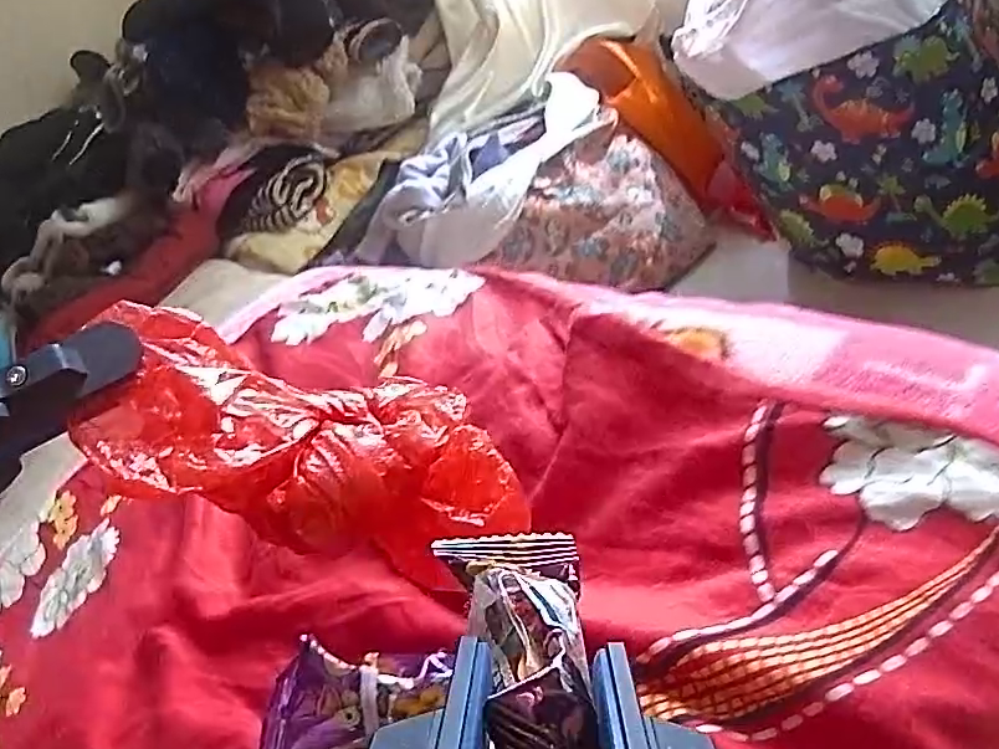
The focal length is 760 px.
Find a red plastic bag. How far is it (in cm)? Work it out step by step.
Position in the image: (322, 471)
Opposite edges: (280, 544), (325, 391)
Span in the image = sqrt((325 - 280)**2 + (544 - 391)**2) = 159 px
Physical span ~ 4.3 cm
Depth = focal length * physical span / span in the image = 760 * 4.3 / 159 = 20.6 cm
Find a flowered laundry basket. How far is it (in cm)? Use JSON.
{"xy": [902, 157], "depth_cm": 91.3}
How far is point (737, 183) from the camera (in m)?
1.50
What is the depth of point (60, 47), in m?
1.70
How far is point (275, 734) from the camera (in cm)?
25.8
